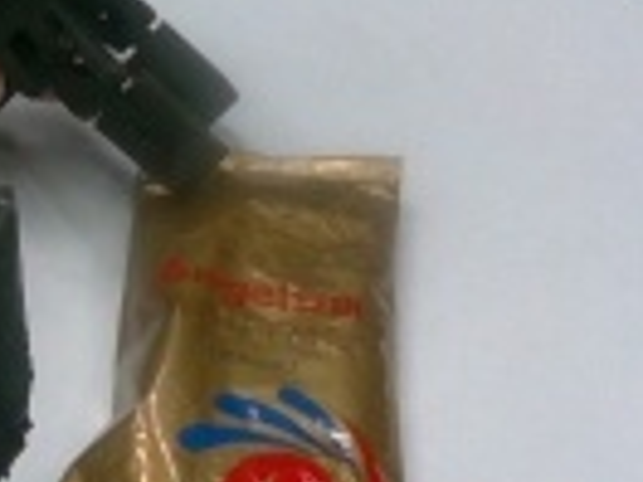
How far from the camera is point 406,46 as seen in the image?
517mm

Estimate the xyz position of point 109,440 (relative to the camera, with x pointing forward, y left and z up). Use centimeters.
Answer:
(27.1, 5.4, -5.0)

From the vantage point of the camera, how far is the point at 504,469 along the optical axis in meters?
0.308

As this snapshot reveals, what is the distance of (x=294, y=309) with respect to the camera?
316 millimetres

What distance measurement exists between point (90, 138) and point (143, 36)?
6.4 centimetres

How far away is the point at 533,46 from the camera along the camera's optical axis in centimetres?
53.2

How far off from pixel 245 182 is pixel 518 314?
104mm

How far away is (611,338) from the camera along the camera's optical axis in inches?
14.18

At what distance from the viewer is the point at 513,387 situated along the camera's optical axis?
1.104 feet

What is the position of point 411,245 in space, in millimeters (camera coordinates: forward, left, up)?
(390, -33, -2)

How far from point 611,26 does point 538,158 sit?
0.496 ft

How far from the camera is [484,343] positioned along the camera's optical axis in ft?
1.154

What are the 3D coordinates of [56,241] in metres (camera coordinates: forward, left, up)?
(0.371, 0.092, 0.000)

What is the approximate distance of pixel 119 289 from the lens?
354 mm

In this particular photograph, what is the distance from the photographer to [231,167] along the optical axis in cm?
36.8

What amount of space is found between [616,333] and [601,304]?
0.050 feet
